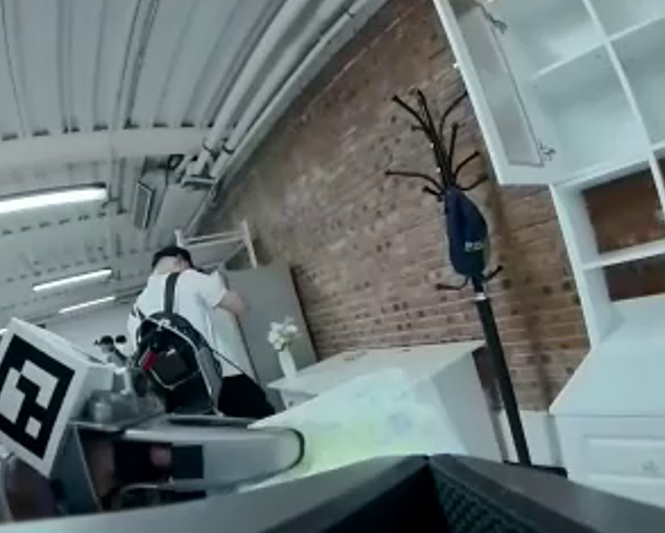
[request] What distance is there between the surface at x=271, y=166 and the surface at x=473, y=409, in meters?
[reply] It's about 2.370 meters.
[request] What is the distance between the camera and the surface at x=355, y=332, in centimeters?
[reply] That's 228.4 centimeters.
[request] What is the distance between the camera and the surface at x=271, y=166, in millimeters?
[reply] That's 2845 millimeters.
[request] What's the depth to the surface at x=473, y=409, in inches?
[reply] 51.6 inches from the camera.
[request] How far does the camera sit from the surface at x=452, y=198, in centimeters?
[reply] 103.8 centimeters.
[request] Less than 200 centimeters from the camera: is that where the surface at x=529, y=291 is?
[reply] yes
